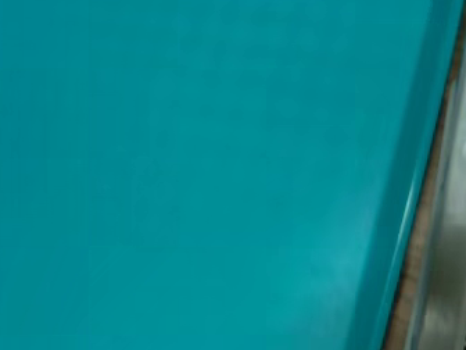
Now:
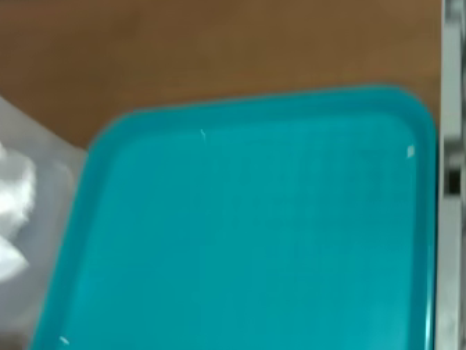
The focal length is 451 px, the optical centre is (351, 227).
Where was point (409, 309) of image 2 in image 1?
[399, 133]
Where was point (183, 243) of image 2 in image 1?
[109, 3]
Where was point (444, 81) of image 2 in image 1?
out of view
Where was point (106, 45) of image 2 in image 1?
out of view
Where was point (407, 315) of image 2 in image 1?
[394, 141]
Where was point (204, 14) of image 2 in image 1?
out of view
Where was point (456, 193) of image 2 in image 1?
out of view
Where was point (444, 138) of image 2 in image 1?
out of view
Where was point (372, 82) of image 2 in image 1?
out of view
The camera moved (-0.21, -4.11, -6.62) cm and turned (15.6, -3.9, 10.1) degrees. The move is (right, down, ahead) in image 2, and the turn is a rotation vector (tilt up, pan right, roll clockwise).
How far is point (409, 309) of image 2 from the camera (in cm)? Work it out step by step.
Match in image 1: (399, 133)
Lens distortion: small
Corrected for the turn = (399, 133) rotated by (-15.6, 3.9, -10.1) degrees = (423, 247)
Disparity in y = 247 - 309 = -62 px
Pixels from centre = 247 - 227 = 20 px
Depth = (focal length · move down - pixels from centre · move ahead) / disparity = (451 · (-4.11) - 20 · (-6.62)) / (-62) = (-1853.61 - (-132.4)) / (-62) = -1721.21 / (-62) = 27.8 cm
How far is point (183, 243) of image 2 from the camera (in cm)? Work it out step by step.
Match in image 1: (109, 3)
Lens distortion: small
Corrected for the turn = (109, 3) rotated by (-15.6, 3.9, -10.1) degrees = (142, 182)
Disparity in y = 182 - 243 = -61 px
Pixels from centre = 182 - 227 = -45 px
Depth = (focal length · move down - pixels from centre · move ahead) / disparity = (451 · (-4.11) - (-45) · (-6.62)) / (-61) = (-1853.61 - 297.9) / (-61) = -2151.51 / (-61) = 35.3 cm
